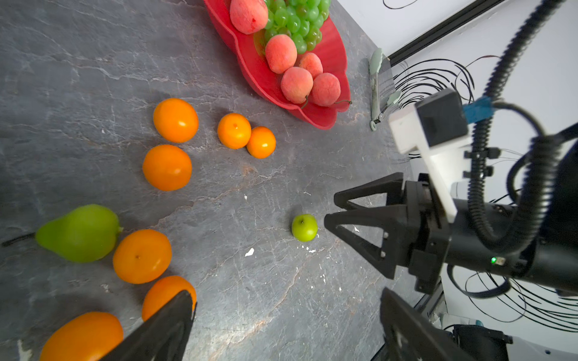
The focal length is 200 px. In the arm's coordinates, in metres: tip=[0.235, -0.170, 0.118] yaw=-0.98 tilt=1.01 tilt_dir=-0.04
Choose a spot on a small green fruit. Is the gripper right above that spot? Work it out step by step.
Small green fruit: pixel (79, 236)
Spot straight below the gripper: (198, 275)
Error right in the image ≈ -0.078 m
Error up in the image ≈ 0.027 m
Image right, in the arm's axes = (cos(yaw), sin(yaw)) = (cos(-0.98), sin(-0.98)) = (0.557, -0.830)
Image up, in the arm's axes = (-sin(yaw), cos(yaw)) = (0.830, 0.557)
Move = error right × image right + error up × image up = -0.078 × (0.557, -0.830) + 0.027 × (0.830, 0.557) = (-0.021, 0.080) m
New position = tip + move = (0.235, -0.170) + (-0.021, 0.080) = (0.214, -0.090) m
Length of the move = √((-0.021)² + 0.080²) = 0.083 m
Lined up (within 0.02 m)? 0.083 ≥ 0.02, so no
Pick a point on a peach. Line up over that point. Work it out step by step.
Peach: pixel (280, 49)
Spot straight below the gripper: (198, 275)
Error right in the image ≈ 0.056 m
Error up in the image ≈ 0.239 m
Image right, in the arm's axes = (cos(yaw), sin(yaw)) = (cos(-0.98), sin(-0.98)) = (0.557, -0.830)
Image up, in the arm's axes = (-sin(yaw), cos(yaw)) = (0.830, 0.557)
Move = error right × image right + error up × image up = 0.056 × (0.557, -0.830) + 0.239 × (0.830, 0.557) = (0.230, 0.087) m
New position = tip + move = (0.235, -0.170) + (0.230, 0.087) = (0.465, -0.083) m
Length of the move = √(0.230² + 0.087²) = 0.246 m
Lined up already (within 0.02 m)? 0.246 ≥ 0.02, so no
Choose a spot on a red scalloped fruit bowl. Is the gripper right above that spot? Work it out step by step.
Red scalloped fruit bowl: pixel (324, 119)
Spot straight below the gripper: (198, 275)
Error right in the image ≈ 0.130 m
Error up in the image ≈ 0.176 m
Image right, in the arm's axes = (cos(yaw), sin(yaw)) = (cos(-0.98), sin(-0.98)) = (0.557, -0.830)
Image up, in the arm's axes = (-sin(yaw), cos(yaw)) = (0.830, 0.557)
Move = error right × image right + error up × image up = 0.130 × (0.557, -0.830) + 0.176 × (0.830, 0.557) = (0.218, -0.010) m
New position = tip + move = (0.235, -0.170) + (0.218, -0.010) = (0.453, -0.180) m
Length of the move = √(0.218² + (-0.010)²) = 0.218 m
Lined up (within 0.02 m)? 0.218 ≥ 0.02, so no
